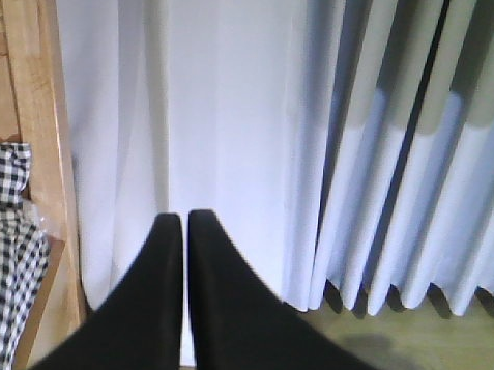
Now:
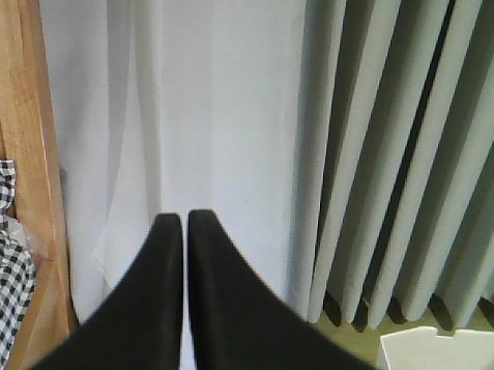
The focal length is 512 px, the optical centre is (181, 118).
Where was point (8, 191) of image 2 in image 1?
[24, 173]
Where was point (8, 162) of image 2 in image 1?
[24, 145]
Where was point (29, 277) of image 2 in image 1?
[42, 255]
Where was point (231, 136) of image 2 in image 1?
[236, 124]
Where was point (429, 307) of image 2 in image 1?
[427, 295]
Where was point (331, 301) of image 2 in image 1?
[332, 288]
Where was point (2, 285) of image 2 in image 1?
[18, 260]
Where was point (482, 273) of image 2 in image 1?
[478, 262]
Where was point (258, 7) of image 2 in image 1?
[262, 0]
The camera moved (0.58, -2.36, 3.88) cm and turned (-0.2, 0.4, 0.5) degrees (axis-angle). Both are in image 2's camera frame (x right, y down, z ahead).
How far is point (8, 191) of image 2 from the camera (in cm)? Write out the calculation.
In image 1: (24, 173)
Lens distortion: small
Corrected for the turn = (24, 173) rotated by (0.2, -0.4, -0.5) degrees = (21, 173)
Shift in y = 173 − 191 = -18 px
Pixels from centre = 173 − 118 = 55 px
Depth = (focal length × move down − pixels from centre × move ahead) / shift = (512 × (-2.36) − 55 × 3.88) / (-18) = (-1208.32 − 213.4) / (-18) = -1421.72 / (-18) = 79.0 cm
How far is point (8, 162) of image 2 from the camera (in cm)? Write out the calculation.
In image 1: (24, 145)
Lens distortion: small
Corrected for the turn = (24, 145) rotated by (0.2, -0.4, -0.5) degrees = (20, 145)
Shift in y = 145 − 162 = -17 px
Pixels from centre = 145 − 118 = 27 px
Depth = (focal length × move down − pixels from centre × move ahead) / shift = (512 × (-2.36) − 27 × 3.88) / (-17) = (-1208.32 − 104.76) / (-17) = -1313.08 / (-17) = 77.2 cm
